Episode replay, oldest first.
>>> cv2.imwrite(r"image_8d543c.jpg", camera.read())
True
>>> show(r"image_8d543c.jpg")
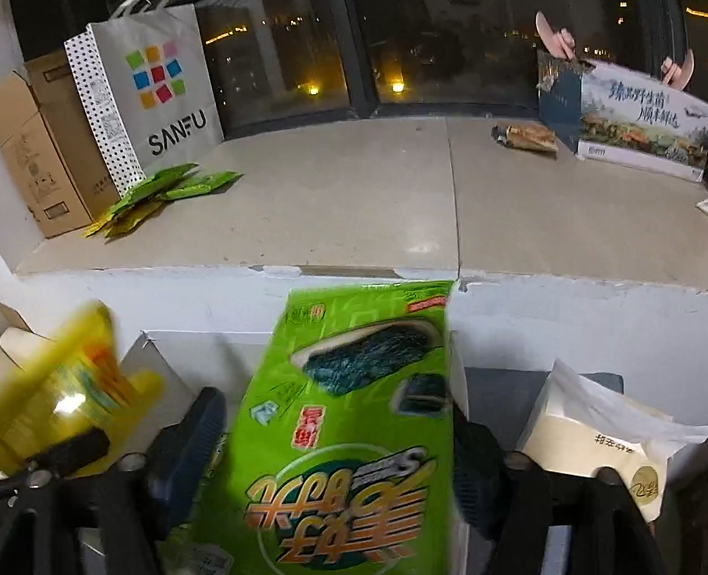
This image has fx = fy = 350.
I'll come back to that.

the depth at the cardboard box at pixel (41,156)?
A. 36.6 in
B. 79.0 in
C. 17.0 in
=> C.
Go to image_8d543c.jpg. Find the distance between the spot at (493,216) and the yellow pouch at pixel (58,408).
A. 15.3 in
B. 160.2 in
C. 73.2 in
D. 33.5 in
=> A.
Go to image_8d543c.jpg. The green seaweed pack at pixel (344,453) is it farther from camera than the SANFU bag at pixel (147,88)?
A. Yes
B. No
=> B.
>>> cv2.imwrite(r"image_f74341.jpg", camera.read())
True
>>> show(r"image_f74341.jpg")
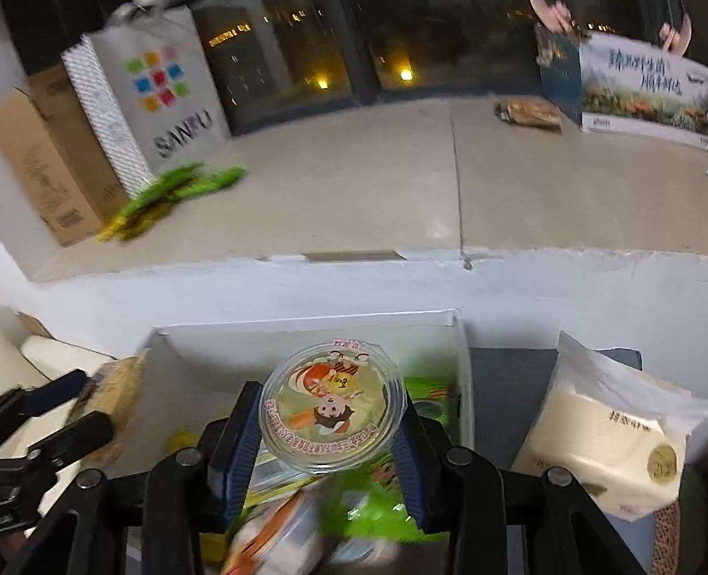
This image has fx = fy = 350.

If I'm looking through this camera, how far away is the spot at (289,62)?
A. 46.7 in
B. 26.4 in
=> B.
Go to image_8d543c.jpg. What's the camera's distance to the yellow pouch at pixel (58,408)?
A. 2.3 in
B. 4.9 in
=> B.
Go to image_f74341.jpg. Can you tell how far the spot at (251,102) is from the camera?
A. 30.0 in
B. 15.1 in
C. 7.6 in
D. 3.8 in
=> A.
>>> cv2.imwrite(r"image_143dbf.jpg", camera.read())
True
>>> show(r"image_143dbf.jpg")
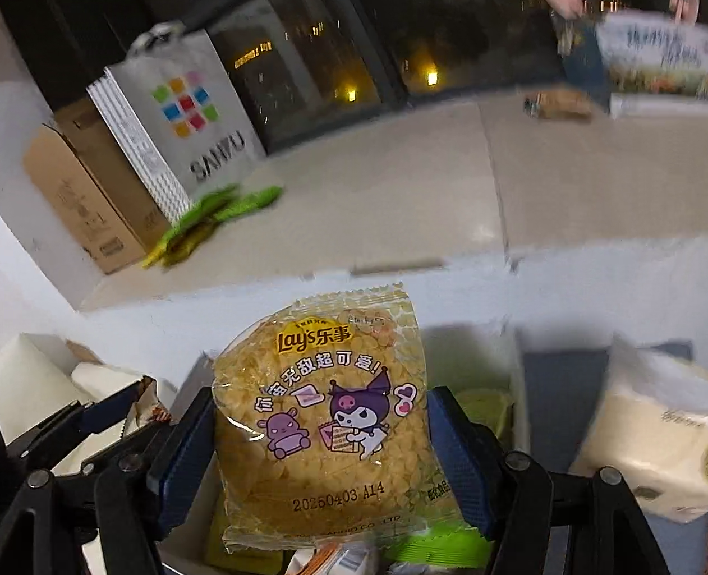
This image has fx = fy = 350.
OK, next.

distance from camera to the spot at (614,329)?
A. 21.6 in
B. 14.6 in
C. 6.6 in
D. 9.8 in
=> D.
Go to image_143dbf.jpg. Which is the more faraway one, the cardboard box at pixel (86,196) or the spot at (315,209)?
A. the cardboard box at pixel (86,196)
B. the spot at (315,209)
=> A.
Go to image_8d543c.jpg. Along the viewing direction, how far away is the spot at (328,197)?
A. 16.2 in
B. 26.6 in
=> A.
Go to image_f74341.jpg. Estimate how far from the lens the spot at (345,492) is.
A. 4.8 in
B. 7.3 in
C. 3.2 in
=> B.
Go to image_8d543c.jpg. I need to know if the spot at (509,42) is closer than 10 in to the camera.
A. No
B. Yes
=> A.
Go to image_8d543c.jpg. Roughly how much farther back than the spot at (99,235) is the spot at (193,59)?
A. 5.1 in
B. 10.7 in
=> A.
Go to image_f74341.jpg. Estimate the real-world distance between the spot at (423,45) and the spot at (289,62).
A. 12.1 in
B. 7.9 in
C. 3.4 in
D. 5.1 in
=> A.
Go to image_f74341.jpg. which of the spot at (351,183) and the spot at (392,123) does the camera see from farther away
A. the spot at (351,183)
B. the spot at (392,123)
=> B.
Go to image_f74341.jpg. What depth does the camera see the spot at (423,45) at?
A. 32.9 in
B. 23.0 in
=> B.
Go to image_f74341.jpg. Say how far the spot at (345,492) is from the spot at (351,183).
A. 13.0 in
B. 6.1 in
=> A.
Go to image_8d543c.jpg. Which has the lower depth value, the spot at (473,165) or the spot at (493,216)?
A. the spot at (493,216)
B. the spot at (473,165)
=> A.
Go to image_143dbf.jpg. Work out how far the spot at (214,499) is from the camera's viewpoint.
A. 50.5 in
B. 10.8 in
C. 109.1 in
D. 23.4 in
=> B.
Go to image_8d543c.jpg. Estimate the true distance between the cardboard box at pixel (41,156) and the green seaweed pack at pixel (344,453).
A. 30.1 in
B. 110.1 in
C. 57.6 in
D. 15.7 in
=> A.
